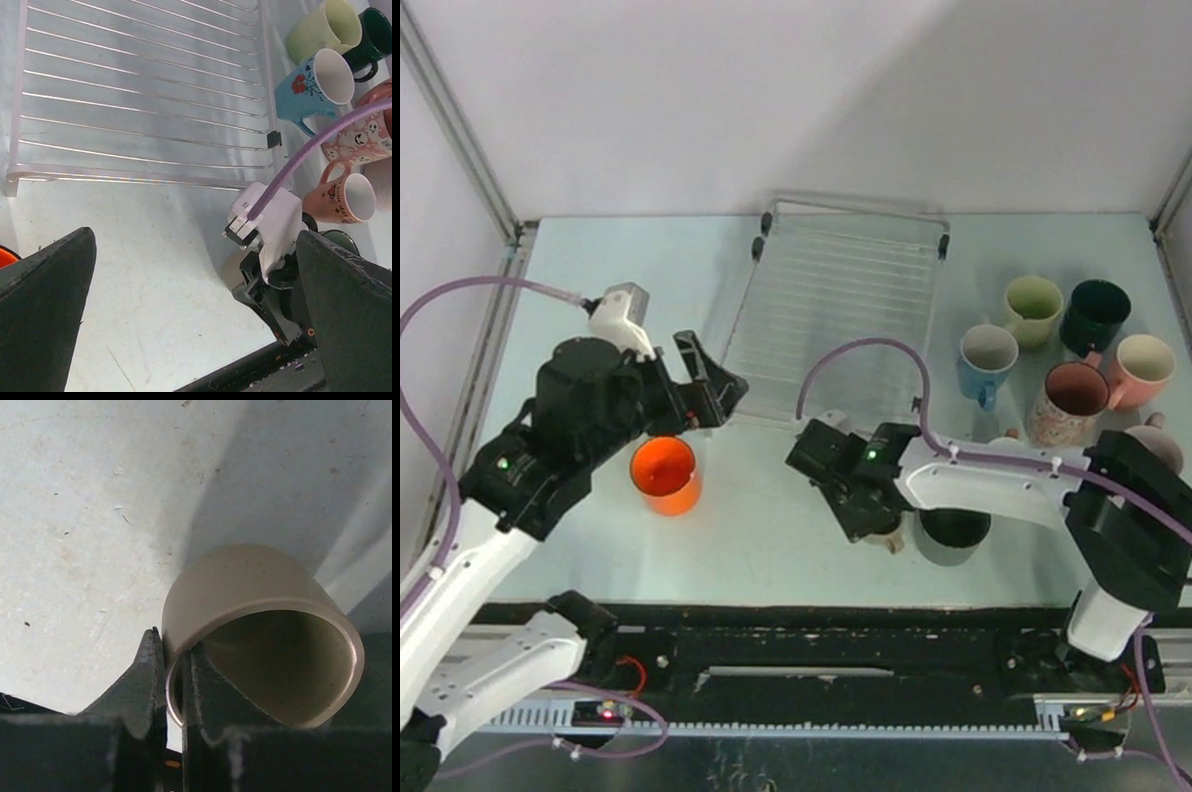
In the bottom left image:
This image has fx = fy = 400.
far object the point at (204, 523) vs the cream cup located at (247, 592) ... the point at (204, 523)
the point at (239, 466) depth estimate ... 147 mm
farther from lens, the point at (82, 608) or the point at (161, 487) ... the point at (82, 608)
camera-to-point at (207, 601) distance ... 126 mm
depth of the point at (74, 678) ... 195 mm
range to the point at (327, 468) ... 150 mm
